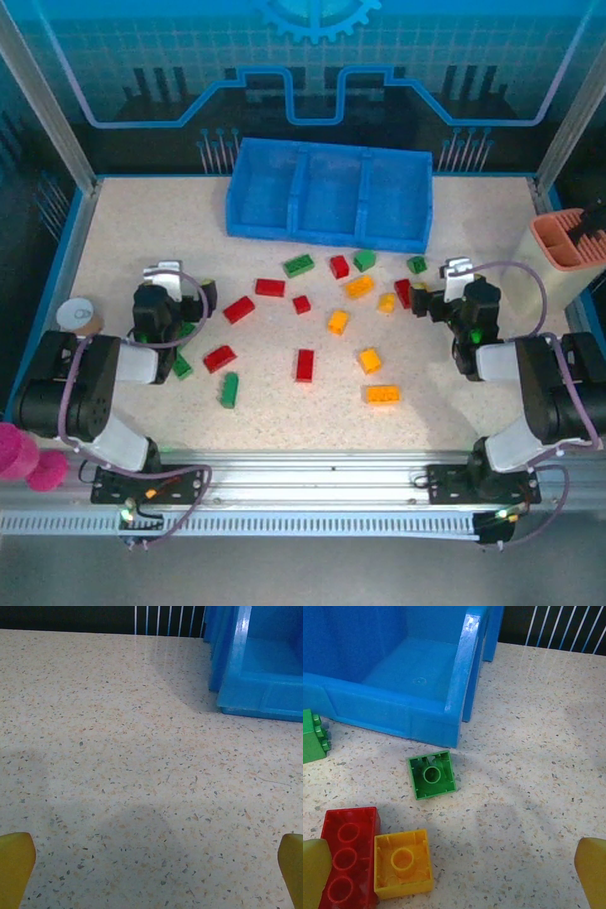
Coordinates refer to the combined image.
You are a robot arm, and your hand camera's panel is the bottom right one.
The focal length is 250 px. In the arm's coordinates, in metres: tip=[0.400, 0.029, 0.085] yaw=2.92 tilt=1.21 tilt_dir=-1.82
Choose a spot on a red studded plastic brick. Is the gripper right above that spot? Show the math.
Red studded plastic brick: at (346, 862)
Where the gripper would land: (444, 902)
Gap right in the image: about -0.057 m
Gap up in the image: about 0.016 m
Image right, in the arm's axes = (cos(yaw), sin(yaw)) = (cos(2.92), sin(2.92)) = (-0.976, 0.220)
Image up, in the arm's axes = (-sin(yaw), cos(yaw)) = (-0.220, -0.976)
Move = gap right * image right + gap up * image up = -0.057 * (-0.976, 0.220) + 0.016 * (-0.220, -0.976) = (0.052, -0.028) m
New position = tip + move = (0.400, 0.029) + (0.052, -0.028) = (0.452, 0.001) m
Length of the move = sqrt(0.052^2 + (-0.028)^2) = 0.059 m
Lined up (within 0.02 m)? 0.059 >= 0.02, so no
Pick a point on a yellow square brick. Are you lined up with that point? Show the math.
Yellow square brick: at (402, 862)
Where the gripper would land: (444, 902)
Gap right in the image: about -0.026 m
Gap up in the image: about 0.018 m
Image right, in the arm's axes = (cos(yaw), sin(yaw)) = (cos(2.92), sin(2.92)) = (-0.976, 0.220)
Image up, in the arm's axes = (-sin(yaw), cos(yaw)) = (-0.220, -0.976)
Move = gap right * image right + gap up * image up = -0.026 * (-0.976, 0.220) + 0.018 * (-0.220, -0.976) = (0.021, -0.023) m
New position = tip + move = (0.400, 0.029) + (0.021, -0.023) = (0.421, 0.006) m
Length of the move = sqrt(0.021^2 + (-0.023)^2) = 0.031 m
Lined up (within 0.02 m)? 0.031 >= 0.02, so no
